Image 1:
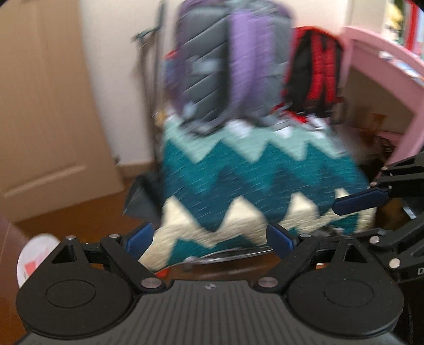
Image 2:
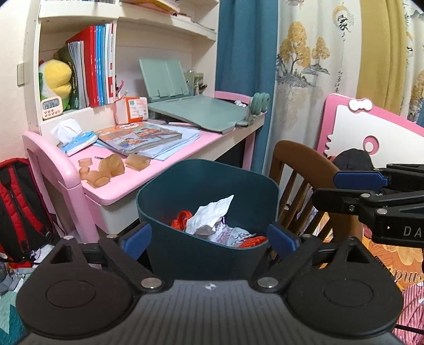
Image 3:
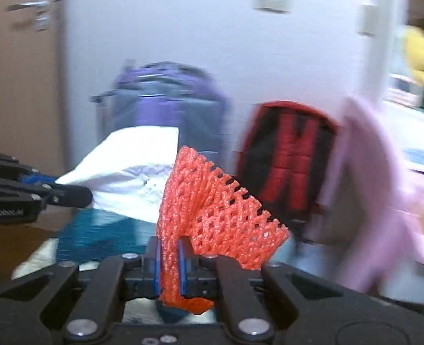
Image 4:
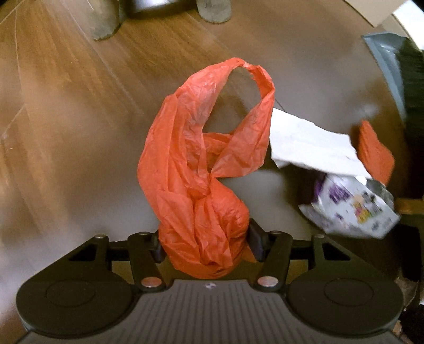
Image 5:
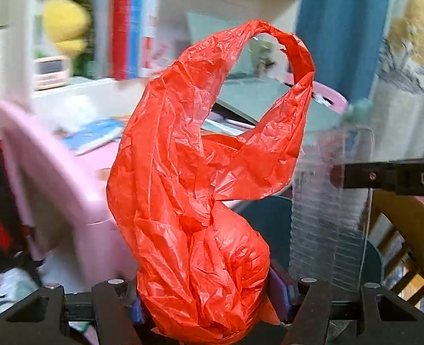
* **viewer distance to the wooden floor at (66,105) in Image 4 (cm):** 20
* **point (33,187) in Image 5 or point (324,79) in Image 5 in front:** point (33,187) in Image 5
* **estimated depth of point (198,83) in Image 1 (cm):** 48
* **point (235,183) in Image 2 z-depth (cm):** 44
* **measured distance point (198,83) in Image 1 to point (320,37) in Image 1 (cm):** 49
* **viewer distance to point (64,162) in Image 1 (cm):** 64
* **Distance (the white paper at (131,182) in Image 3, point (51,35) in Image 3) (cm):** 86
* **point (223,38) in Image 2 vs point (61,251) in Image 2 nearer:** point (61,251) in Image 2
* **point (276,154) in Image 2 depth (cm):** 57
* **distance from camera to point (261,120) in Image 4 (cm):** 14
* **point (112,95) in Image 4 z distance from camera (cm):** 21
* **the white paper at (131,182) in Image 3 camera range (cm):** 21
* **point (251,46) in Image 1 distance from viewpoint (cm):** 38
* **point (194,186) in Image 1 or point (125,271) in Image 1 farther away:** point (194,186) in Image 1
